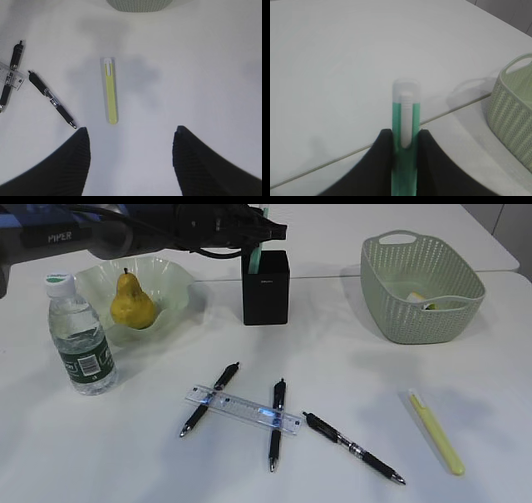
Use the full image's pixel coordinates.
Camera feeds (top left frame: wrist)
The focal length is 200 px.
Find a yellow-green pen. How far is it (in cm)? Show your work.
Location: (110, 90)
Endpoints: (108, 58), (113, 124)
Size in the image = sqrt((113 - 108)^2 + (124 - 58)^2) = 66 px
Actual size ≈ 12.8 cm
Distance from the camera = focal length * actual size / size in the image = 200 * 12.8 / 66 = 38.8 cm
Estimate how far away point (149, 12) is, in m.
0.412
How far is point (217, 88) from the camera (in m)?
0.385
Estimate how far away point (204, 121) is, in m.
0.377
